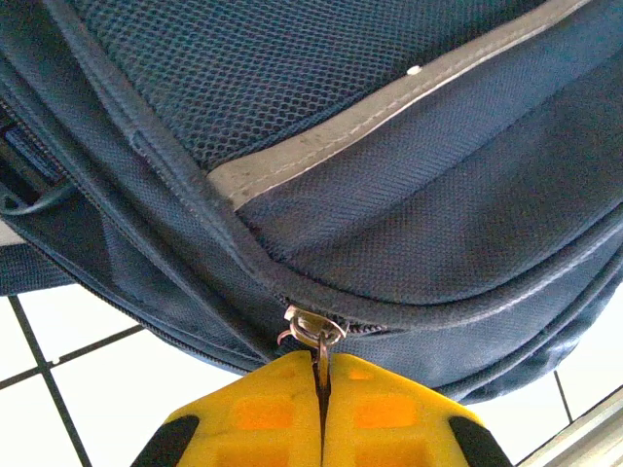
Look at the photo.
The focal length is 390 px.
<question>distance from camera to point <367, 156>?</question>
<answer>Roughly 0.084 meters</answer>
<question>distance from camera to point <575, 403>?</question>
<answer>Roughly 0.297 meters</answer>
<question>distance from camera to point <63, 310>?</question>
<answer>Roughly 0.189 meters</answer>
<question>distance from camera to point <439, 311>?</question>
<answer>Roughly 0.084 meters</answer>
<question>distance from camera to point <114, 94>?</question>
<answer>Roughly 0.075 meters</answer>
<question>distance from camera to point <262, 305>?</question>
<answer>Roughly 0.093 meters</answer>
